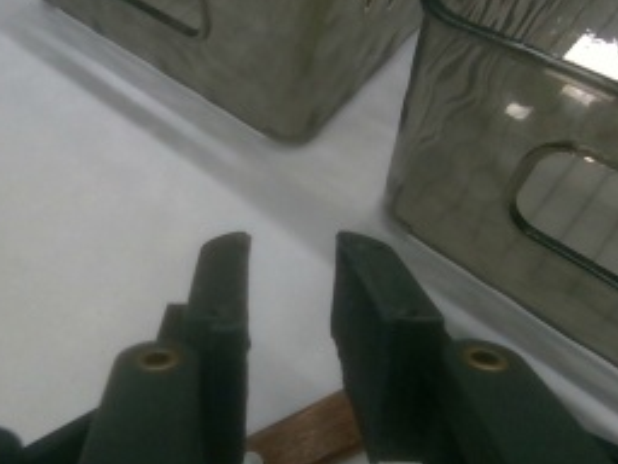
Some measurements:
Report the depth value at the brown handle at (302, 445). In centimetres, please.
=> Estimated at 12.5 cm.
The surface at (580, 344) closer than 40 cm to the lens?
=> Yes.
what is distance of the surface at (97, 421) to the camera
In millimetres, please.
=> The camera is 55 mm from the surface at (97, 421).
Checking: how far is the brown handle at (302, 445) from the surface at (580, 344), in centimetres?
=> Just about 8.0 cm.
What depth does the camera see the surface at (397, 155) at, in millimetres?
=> The depth is 145 mm.
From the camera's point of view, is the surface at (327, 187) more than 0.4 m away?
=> No.
